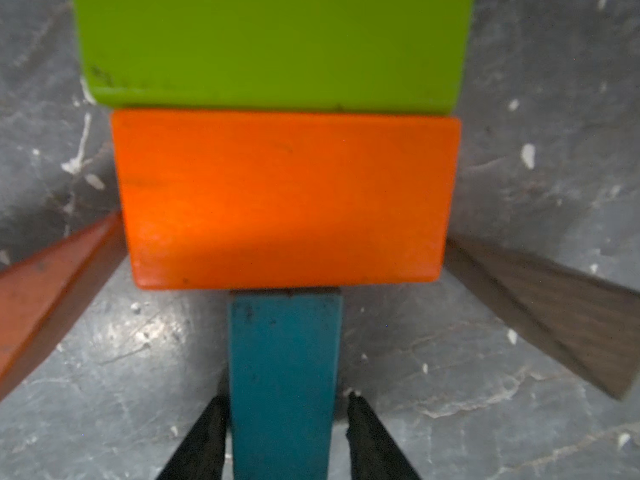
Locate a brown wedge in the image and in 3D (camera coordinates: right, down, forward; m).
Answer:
(570, 312), at (0.056, 0.015, 0.070)

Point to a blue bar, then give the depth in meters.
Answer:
[282,366], 0.073 meters

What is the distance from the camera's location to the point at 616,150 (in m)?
0.10

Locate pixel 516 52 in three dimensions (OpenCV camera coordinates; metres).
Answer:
(0.052, -0.047, 0.083)

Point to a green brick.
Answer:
(274, 47)

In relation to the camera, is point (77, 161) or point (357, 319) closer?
point (77, 161)

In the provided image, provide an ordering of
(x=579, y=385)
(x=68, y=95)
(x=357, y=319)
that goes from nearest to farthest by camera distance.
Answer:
1. (x=68, y=95)
2. (x=357, y=319)
3. (x=579, y=385)

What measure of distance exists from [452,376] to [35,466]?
14.3 cm

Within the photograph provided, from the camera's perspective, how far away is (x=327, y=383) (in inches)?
3.03

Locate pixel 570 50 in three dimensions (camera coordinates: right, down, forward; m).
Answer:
(0.067, -0.048, 0.086)

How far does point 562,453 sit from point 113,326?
0.18 m

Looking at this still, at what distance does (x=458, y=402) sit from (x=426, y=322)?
0.04 metres

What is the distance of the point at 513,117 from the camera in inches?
3.44

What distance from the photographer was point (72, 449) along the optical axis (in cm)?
8.4

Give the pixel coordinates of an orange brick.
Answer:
(282,197)

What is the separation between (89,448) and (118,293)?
0.05 m

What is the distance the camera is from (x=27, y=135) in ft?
0.21

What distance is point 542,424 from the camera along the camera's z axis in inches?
4.73

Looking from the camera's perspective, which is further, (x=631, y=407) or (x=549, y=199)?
(x=631, y=407)

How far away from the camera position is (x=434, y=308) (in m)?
0.10

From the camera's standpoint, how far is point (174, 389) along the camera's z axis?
0.09m
